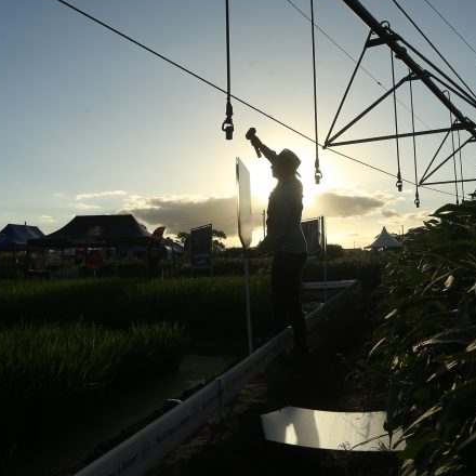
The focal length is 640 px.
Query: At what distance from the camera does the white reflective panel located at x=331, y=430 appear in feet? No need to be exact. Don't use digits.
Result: Eleven feet
